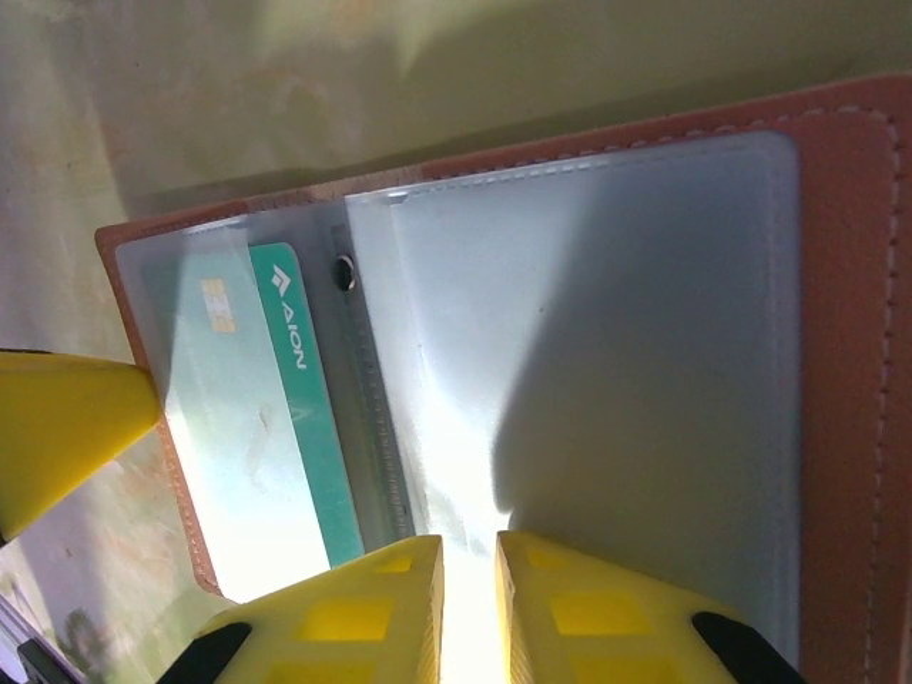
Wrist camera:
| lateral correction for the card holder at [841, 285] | right |
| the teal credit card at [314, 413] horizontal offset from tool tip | 3 centimetres left |
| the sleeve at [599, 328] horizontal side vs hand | right |
